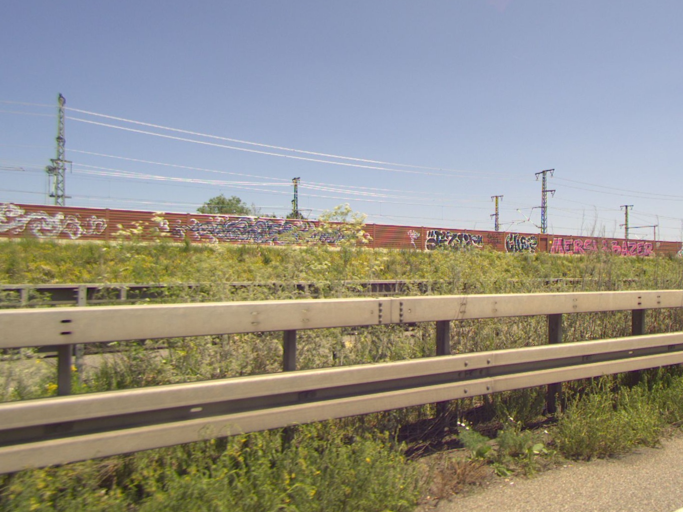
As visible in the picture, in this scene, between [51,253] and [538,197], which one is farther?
[538,197]

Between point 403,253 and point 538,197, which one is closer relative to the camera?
point 403,253

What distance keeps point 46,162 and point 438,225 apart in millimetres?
32362

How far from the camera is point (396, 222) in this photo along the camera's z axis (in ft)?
142

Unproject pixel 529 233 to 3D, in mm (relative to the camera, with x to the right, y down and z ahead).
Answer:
(20006, -2302, 50575)

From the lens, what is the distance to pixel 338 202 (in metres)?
5.02

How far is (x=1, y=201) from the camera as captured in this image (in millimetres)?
31578

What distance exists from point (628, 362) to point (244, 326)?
3.59 metres

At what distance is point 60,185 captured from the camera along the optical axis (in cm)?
4089

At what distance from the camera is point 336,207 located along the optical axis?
16.2 ft

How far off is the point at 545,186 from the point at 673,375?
208ft

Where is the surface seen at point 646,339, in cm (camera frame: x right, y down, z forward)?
(299, 79, 456)

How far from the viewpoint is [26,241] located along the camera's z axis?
30.3 metres

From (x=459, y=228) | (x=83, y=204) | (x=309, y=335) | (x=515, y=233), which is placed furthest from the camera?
(x=515, y=233)

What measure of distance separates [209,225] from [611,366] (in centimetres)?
3454

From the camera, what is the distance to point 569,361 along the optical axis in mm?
4115

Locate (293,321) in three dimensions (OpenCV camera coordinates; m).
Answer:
(-0.30, 0.41, 3.26)

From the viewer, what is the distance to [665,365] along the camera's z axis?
4979mm

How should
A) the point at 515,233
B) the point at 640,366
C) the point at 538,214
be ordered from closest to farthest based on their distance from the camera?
the point at 640,366 < the point at 515,233 < the point at 538,214

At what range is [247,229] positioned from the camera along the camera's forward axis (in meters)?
37.7

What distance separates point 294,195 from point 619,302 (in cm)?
7132

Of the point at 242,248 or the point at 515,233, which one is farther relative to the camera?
the point at 515,233

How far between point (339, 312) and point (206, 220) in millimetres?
34579
